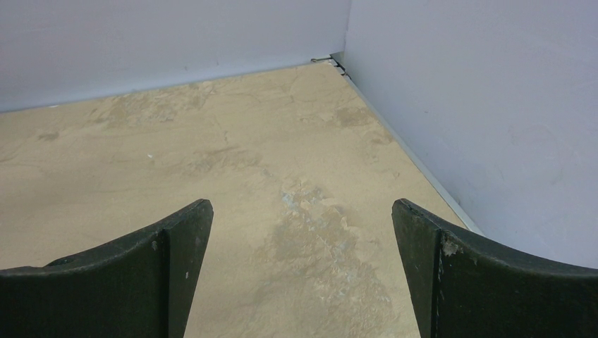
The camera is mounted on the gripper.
* **nearest to cam (pixel (527, 165)|pixel (445, 309)):** pixel (445, 309)
* **pixel (283, 208) camera range (centimetres):** 30.6
* **camera range to pixel (286, 172) (centimetres):** 33.9
